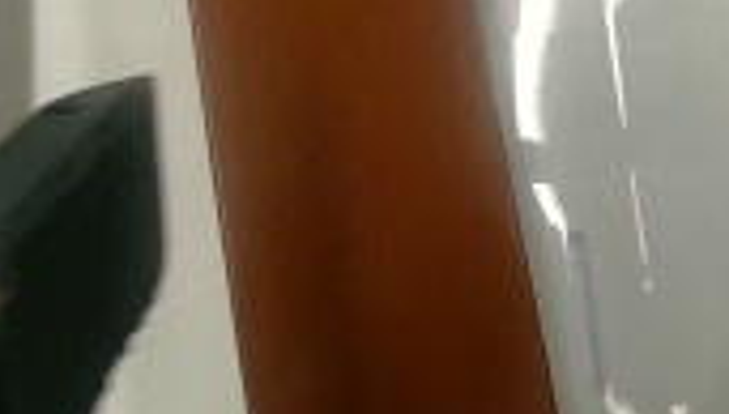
Of the spot at pixel (679, 177) and the spot at pixel (245, 262), the one nearer the lens is the spot at pixel (245, 262).
Relative to the camera, the spot at pixel (722, 19) sits at a depth of 219 millimetres.
The distance between the lens and the spot at pixel (313, 44) is 153 millimetres.
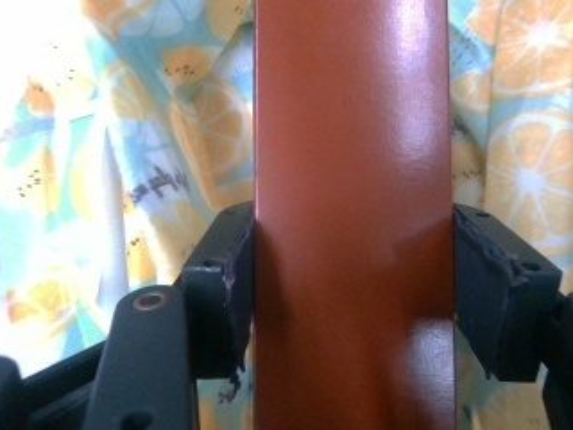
Of the spot at pixel (421, 104) and the spot at pixel (482, 169), the one nearer the lens is the spot at pixel (421, 104).
Relative to the camera, the spot at pixel (249, 310) sits at a depth of 80 millimetres.
The distance between the lens and the spot at pixel (289, 378) is 80 millimetres.
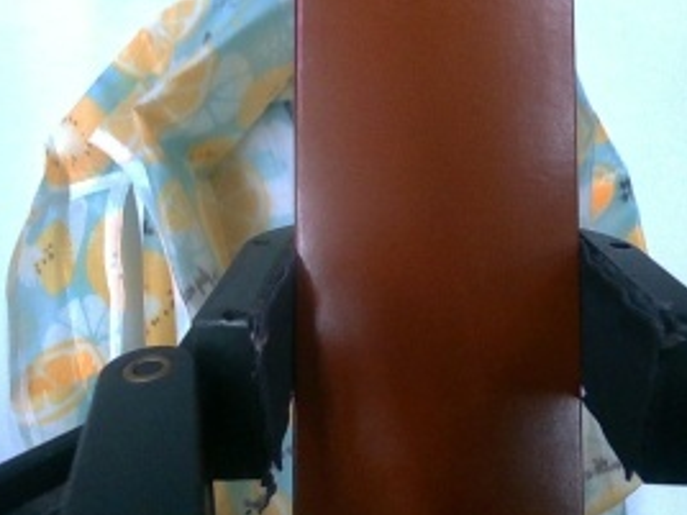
Of the spot at pixel (21, 1) and the spot at pixel (347, 303), the one nearer the lens is the spot at pixel (347, 303).
Relative to the camera, the spot at pixel (572, 303) sits at a depth of 80 millimetres.
The distance between the lens and the spot at pixel (506, 116) is 82 millimetres.
